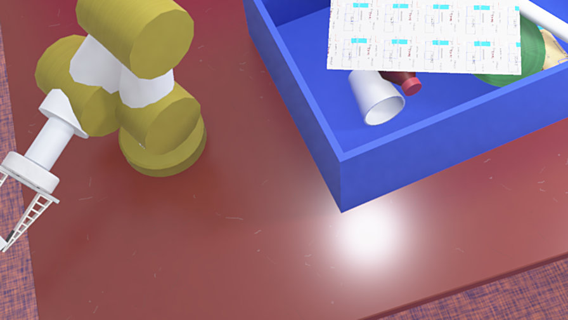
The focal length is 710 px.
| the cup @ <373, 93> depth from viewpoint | 1141 millimeters |
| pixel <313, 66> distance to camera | 1262 millimeters |
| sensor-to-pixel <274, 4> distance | 1260 millimeters |
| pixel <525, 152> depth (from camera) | 1151 millimeters |
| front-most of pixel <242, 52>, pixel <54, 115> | pixel <54, 115> |
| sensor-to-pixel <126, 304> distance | 1081 millimeters |
